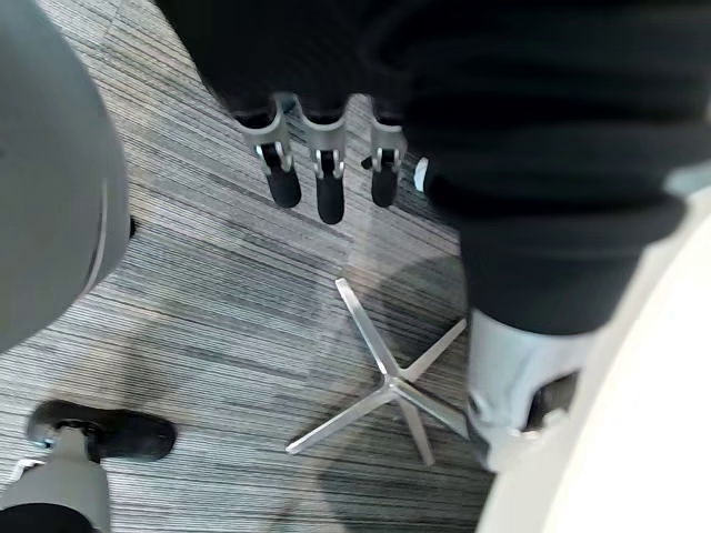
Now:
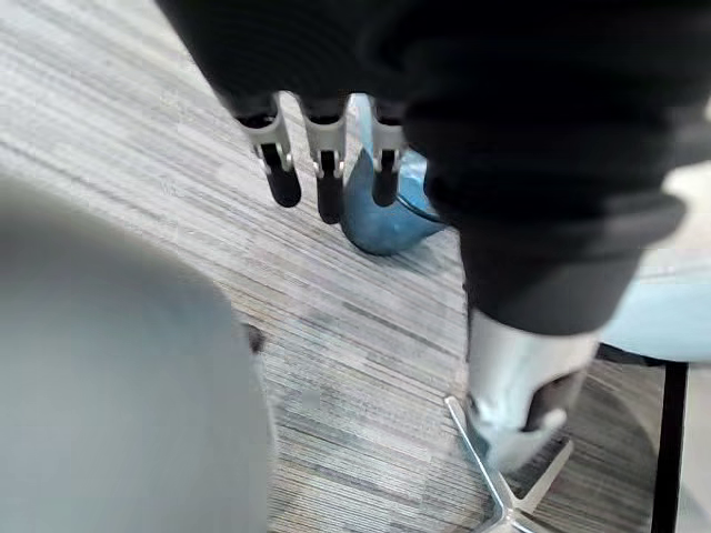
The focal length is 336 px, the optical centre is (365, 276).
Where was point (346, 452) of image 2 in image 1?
[221, 333]
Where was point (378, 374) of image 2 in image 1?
[258, 257]
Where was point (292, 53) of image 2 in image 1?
on the gripper
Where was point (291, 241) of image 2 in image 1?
[131, 94]
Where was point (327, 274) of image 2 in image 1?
[185, 140]
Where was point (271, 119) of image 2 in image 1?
on the gripper
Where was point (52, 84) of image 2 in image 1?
out of view
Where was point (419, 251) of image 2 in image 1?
hidden
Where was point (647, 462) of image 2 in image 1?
hidden
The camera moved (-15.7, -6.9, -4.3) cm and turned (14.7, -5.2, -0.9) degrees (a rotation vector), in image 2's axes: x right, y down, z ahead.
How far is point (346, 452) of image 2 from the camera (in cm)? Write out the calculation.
In image 1: (221, 333)
Lens distortion: small
Corrected for the turn = (221, 333) rotated by (-14.7, 5.2, 0.9) degrees = (245, 422)
Shift in x = 245 - 346 = -101 px
Pixels from centre = 245 - 365 = -120 px
Depth = (focal length * move right - pixels from centre * move ahead) / shift = (336 * (-15.7) - (-120) * (-4.3)) / (-101) = (-5275.2 - 516) / (-101) = -5791.2 / (-101) = 57.3 cm
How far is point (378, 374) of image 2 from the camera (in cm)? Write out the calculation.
In image 1: (258, 257)
Lens distortion: small
Corrected for the turn = (258, 257) rotated by (-14.7, 5.2, 0.9) degrees = (289, 342)
Shift in x = 289 - 378 = -89 px
Pixels from centre = 289 - 365 = -76 px
Depth = (focal length * move right - pixels from centre * move ahead) / shift = (336 * (-15.7) - (-76) * (-4.3)) / (-89) = (-5275.2 - 326.8) / (-89) = -5602 / (-89) = 62.9 cm
